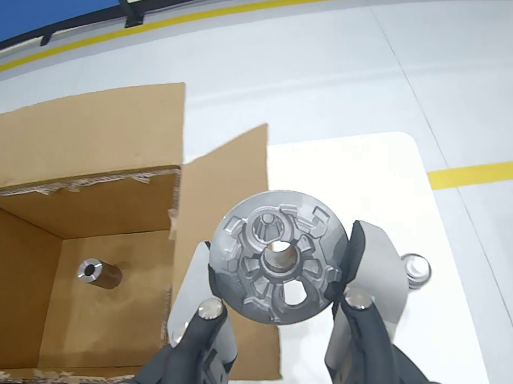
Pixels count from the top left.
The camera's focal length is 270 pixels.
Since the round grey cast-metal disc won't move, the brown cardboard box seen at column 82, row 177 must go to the right in the image to meet it.
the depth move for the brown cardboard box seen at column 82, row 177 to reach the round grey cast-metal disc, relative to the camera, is closer
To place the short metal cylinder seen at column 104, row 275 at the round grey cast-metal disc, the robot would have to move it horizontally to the right in the image.
